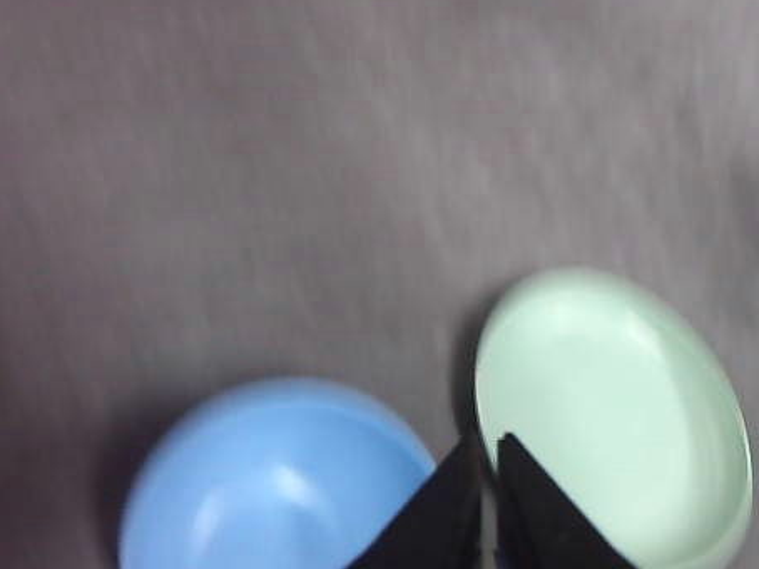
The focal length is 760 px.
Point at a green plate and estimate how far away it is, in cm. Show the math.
Location: (590, 370)
Opposite edges: (490, 318), (750, 509)
Size in pixels = √((750 − 490)² + (509 − 318)²) = 323 px
Physical size ≈ 20.8 cm
Distance from the camera = focal length × physical size / size in pixels = 760 × 20.8 / 323 = 48.9 cm
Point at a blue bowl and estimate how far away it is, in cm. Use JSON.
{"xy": [283, 476], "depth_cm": 37.3}
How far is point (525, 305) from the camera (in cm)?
49.3
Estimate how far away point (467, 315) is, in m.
0.49
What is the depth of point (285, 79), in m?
0.52
